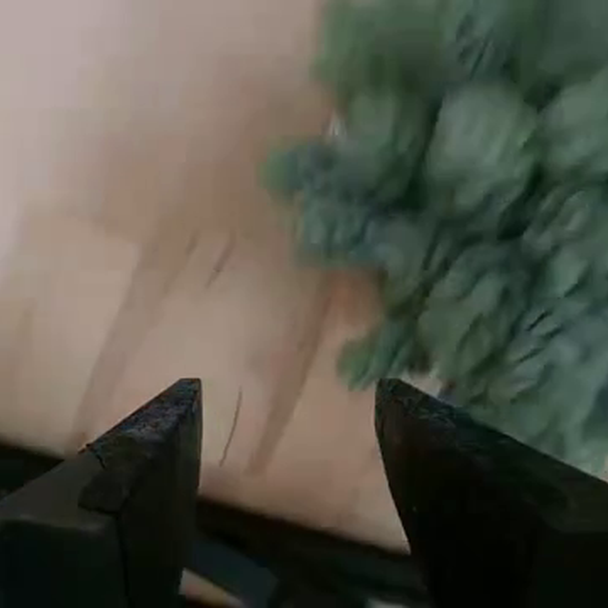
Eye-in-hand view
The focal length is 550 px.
- the fuzzy green plant L-R distance from jaws: 8.2 cm to the right.
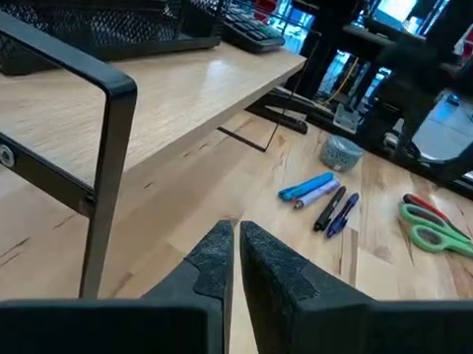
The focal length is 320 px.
- the pale purple pen located at (x=332, y=185) L-R distance from jaws: 16.4 cm to the right.
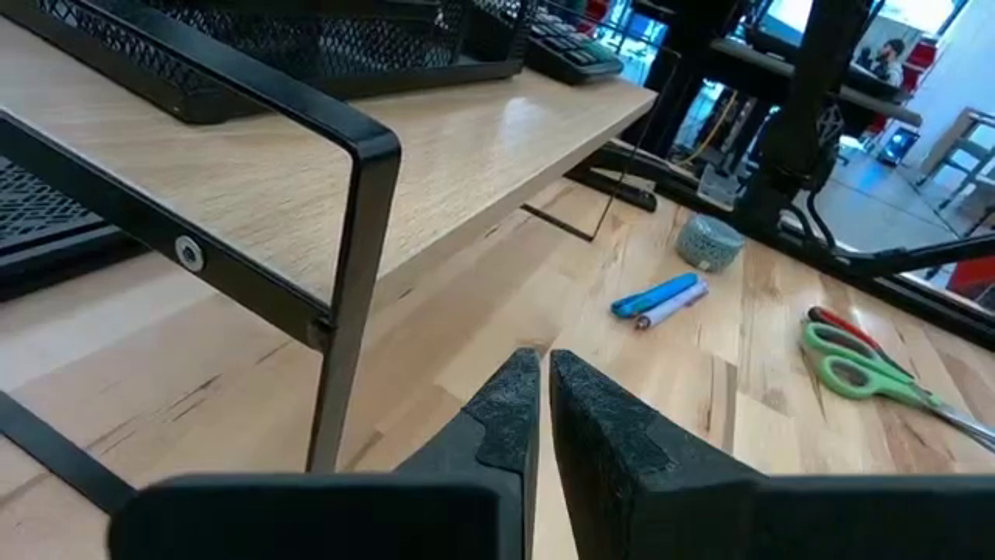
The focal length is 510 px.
- the pale lilac-blue pen L-R distance from jaws: 15.9 cm to the right.
